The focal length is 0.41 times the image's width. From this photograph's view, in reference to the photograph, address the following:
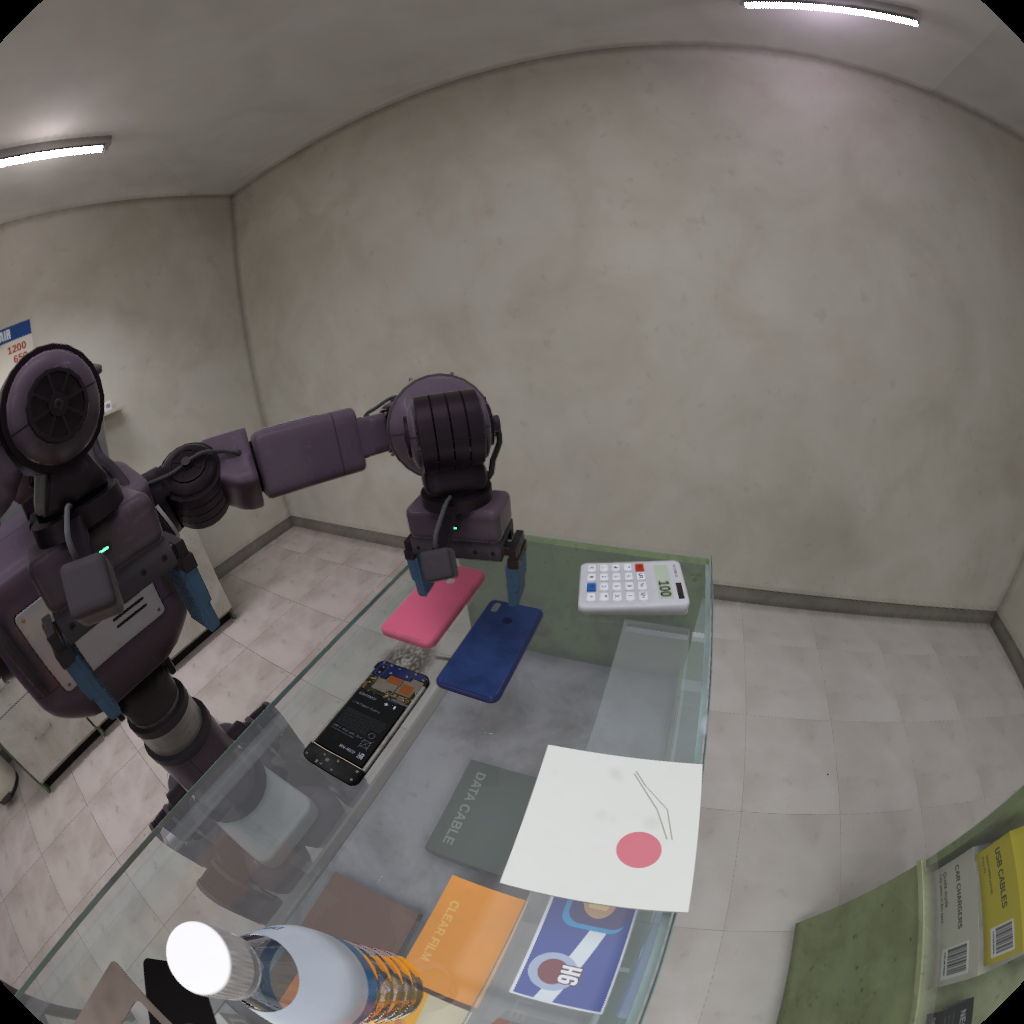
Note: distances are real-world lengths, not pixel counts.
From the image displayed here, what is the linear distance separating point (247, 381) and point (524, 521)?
216.6cm

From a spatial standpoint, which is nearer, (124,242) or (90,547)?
(90,547)

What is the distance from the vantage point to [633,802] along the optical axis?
286mm

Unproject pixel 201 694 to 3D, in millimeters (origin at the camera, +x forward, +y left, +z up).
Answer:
(1504, 1507, -886)

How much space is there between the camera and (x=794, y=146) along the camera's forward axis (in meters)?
0.891

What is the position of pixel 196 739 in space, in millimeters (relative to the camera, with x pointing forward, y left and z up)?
(512, 556, -401)

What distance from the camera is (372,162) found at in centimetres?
151.1

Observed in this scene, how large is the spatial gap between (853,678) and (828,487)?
86.3cm

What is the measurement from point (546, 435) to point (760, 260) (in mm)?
1220

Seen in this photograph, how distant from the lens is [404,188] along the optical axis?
5.062 ft

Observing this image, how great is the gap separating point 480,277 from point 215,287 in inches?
75.02

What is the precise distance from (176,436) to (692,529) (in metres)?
2.985

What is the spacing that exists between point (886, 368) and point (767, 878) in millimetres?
1884

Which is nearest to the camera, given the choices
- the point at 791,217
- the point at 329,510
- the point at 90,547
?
the point at 90,547

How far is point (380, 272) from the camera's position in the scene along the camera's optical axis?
180.4cm

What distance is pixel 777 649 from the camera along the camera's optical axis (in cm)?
156.3

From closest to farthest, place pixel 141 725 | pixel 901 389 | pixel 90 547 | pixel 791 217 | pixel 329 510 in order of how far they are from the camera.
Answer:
pixel 90 547, pixel 141 725, pixel 791 217, pixel 901 389, pixel 329 510

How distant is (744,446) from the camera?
156.5cm

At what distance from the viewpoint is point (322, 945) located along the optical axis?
0.339ft

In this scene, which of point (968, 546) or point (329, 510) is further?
point (329, 510)

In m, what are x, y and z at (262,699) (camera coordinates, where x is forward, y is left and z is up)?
(1.522, 1.123, -0.844)

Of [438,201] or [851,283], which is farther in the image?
[438,201]

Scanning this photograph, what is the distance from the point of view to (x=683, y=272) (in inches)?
52.98
